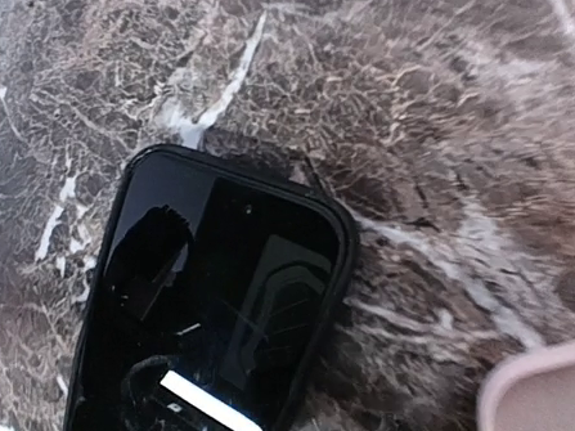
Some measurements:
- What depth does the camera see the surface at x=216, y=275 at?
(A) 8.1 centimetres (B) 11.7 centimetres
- (B)
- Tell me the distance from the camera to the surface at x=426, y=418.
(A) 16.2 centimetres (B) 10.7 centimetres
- (B)
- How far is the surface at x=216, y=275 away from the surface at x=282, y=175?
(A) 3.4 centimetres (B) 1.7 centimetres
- (A)
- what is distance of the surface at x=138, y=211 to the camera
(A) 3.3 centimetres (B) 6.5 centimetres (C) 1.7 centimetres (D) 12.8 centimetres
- (D)
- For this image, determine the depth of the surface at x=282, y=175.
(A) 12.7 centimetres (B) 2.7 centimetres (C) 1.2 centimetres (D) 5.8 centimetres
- (A)
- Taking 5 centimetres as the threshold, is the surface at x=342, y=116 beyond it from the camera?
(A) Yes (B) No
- (A)
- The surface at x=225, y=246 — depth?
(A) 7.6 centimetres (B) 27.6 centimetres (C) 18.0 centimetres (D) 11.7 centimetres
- (D)
